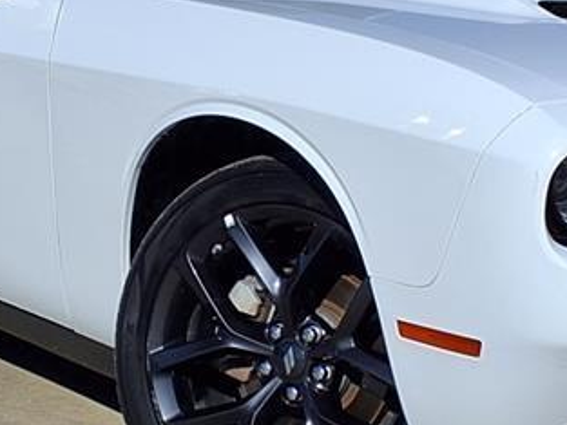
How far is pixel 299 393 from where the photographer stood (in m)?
3.32

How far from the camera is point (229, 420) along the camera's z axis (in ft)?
11.3

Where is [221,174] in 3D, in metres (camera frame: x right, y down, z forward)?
(-0.12, -0.07, 3.41)

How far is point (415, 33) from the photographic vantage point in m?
3.20

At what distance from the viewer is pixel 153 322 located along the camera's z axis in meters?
3.54

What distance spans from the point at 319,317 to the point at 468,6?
698 millimetres

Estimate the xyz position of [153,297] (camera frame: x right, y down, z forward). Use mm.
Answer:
(-258, 168, 3530)

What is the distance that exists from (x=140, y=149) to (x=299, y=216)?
1.48ft

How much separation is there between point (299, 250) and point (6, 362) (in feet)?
5.96

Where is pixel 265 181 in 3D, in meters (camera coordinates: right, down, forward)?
(-0.03, -0.06, 3.31)

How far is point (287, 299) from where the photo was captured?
10.8ft

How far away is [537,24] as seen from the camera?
10.9 feet

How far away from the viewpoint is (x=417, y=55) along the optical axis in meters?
3.04

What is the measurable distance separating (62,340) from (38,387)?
749mm

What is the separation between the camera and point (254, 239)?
3.38m

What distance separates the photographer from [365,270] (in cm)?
313

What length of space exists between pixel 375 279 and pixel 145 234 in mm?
754
